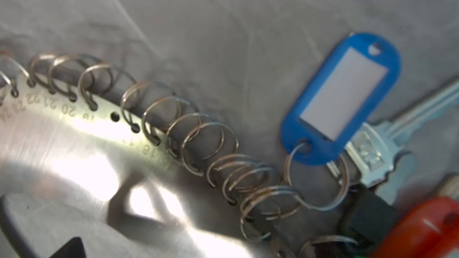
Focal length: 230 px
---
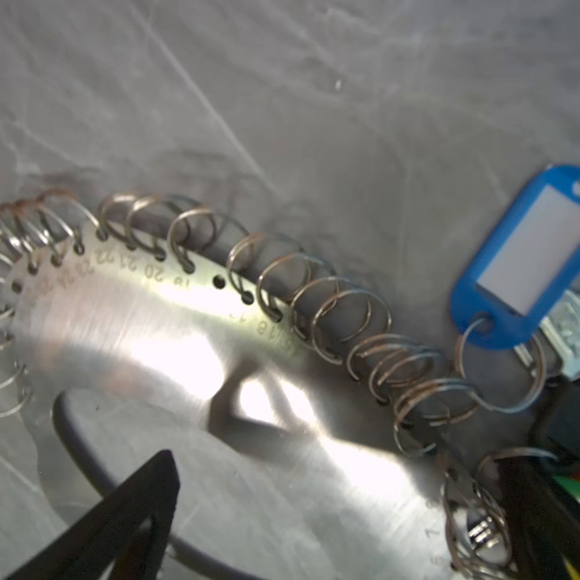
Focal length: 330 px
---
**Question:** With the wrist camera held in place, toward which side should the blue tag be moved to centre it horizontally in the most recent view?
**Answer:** left

